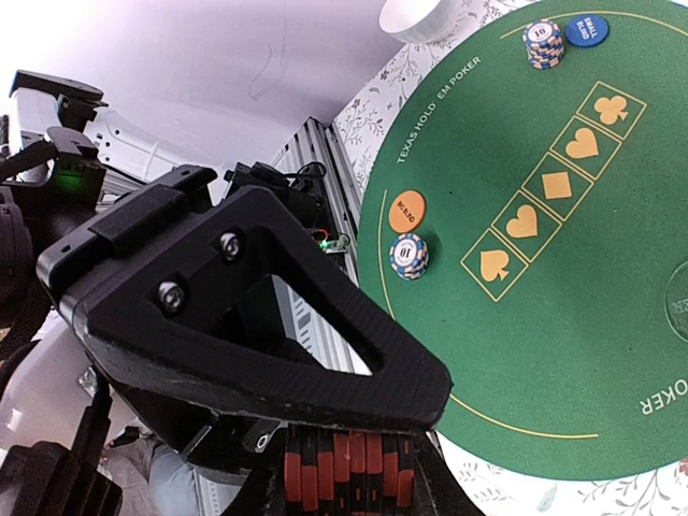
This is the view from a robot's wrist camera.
**Question:** Can you see whether the point at 284,244 or the point at 311,145 is farther from the camera?
**Answer:** point at 311,145

**Question:** How far does the point at 113,361 lie from the point of view of this shot, in m? Digits only.
**Answer:** 0.068

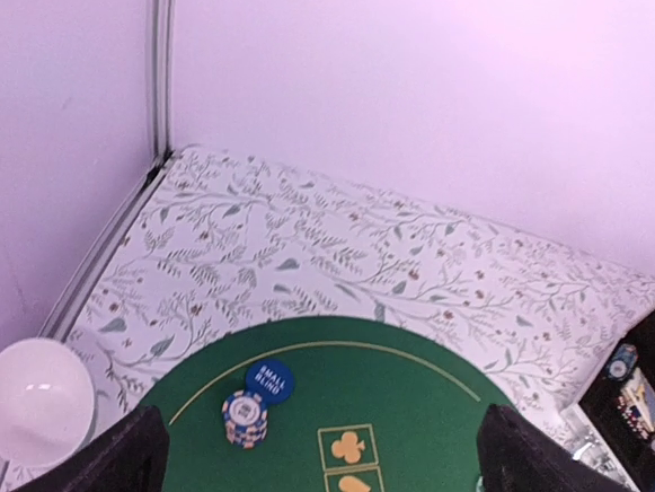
**Question:** Can you see whether the point at 417,491 or the point at 241,274 is farther from the camera?
**Answer:** point at 241,274

**Question:** How far does the point at 236,122 lie from the point of view of this shot, in m? Digits only.
**Answer:** 0.578

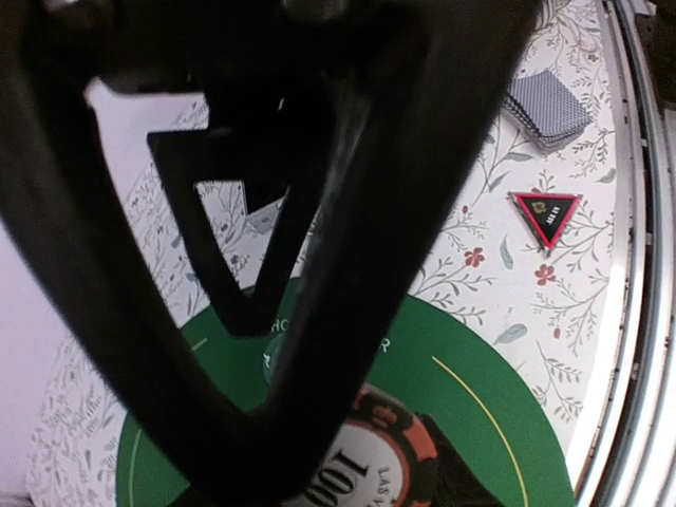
**Question:** Can you see whether the point at 578,284 or the point at 191,294 is farther from the camera?
**Answer:** point at 191,294

**Question:** How far does the point at 290,172 lie from the point of view of this shot, in m? Digits only.
**Answer:** 0.122

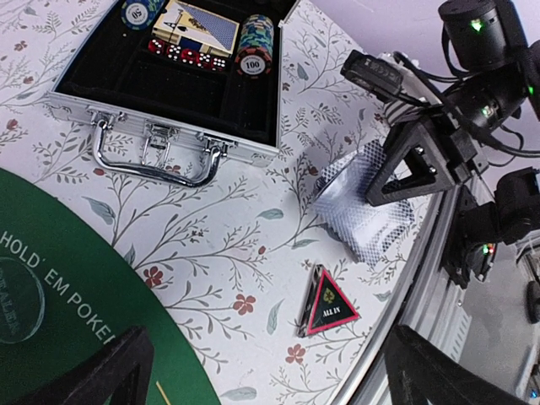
**Question:** Can you see whether the point at 450,182 or the point at 274,58 is farther from the camera?
**Answer:** point at 274,58

**Question:** How far does the point at 445,132 lie from the point of view of this shot, in m? Digits only.
**Answer:** 0.194

